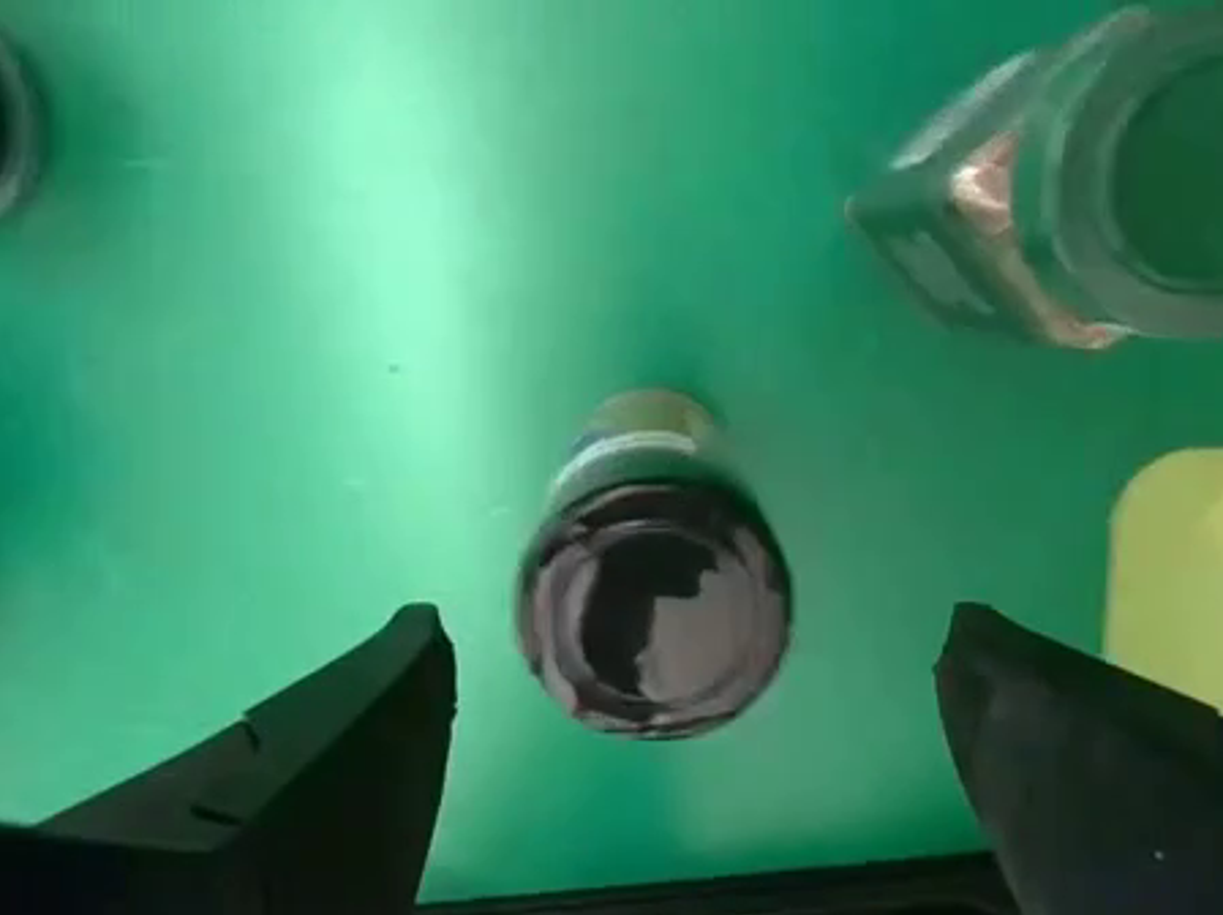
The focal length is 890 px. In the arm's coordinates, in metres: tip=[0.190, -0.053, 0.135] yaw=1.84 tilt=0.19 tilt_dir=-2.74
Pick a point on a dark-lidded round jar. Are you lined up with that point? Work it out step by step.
Dark-lidded round jar: pixel (649, 600)
Going straight down, the gripper lands at: (686, 611)
Error right in the image ≈ -0.006 m
Error up in the image ≈ 0.002 m
Image right, in the arm's axes = (cos(yaw), sin(yaw)) = (cos(1.84), sin(1.84)) = (-0.266, 0.964)
Image up, in the arm's axes = (-sin(yaw), cos(yaw)) = (-0.964, -0.266)
Move = error right × image right + error up × image up = -0.006 × (-0.266, 0.964) + 0.002 × (-0.964, -0.266) = (0.000, -0.006) m
Target = tip + move = (0.190, -0.053) + (0.000, -0.006) = (0.190, -0.059) m
Length of the move = √(0.000² + (-0.006)²) = 0.006 m
Lined up (within 0.02 m)? 0.006 < 0.02, so yes
